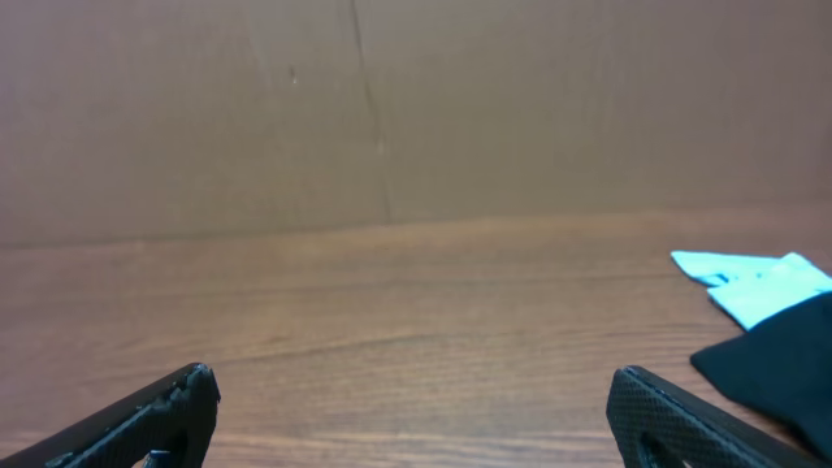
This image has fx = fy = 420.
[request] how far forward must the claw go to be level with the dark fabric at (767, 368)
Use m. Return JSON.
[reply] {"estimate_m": 0.20}
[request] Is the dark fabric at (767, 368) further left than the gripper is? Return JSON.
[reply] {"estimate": false}
